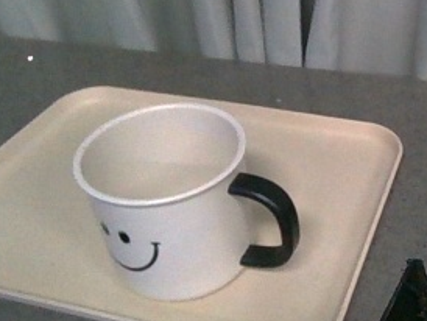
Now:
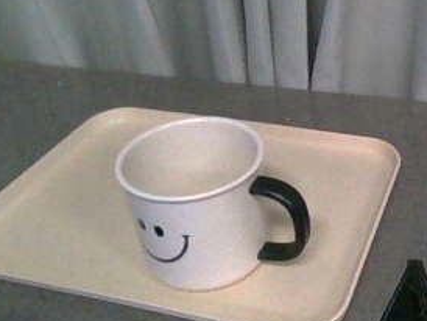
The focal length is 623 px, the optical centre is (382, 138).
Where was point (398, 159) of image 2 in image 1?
[399, 148]
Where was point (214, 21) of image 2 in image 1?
out of view
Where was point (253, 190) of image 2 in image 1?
[232, 191]
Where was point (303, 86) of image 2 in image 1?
[296, 62]
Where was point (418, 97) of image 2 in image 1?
[422, 75]
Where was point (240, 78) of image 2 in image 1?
[227, 53]
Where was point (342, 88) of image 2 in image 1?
[338, 64]
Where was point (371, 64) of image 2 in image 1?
[370, 40]
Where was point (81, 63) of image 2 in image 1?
[54, 34]
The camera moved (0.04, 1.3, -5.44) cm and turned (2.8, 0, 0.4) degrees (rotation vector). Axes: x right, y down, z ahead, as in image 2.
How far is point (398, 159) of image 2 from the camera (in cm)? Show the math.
Match in image 1: (399, 148)
Lens distortion: small
Corrected for the turn = (399, 148) rotated by (-2.8, 0, -0.4) degrees = (399, 178)
Shift in y = 178 - 159 = 19 px
Pixels from centre = 178 - 138 = 40 px
Depth = (focal length · move down - pixels from centre · move ahead) / shift = (623 · 1.3 - 40 · (-5.44)) / 19 = (809.9 - (-217.6)) / 19 = 1027.5 / 19 = 54.1 cm
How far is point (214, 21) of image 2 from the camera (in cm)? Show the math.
Match in image 1: out of view, so can't triangulate
Estimated depth ≈ 63.9 cm
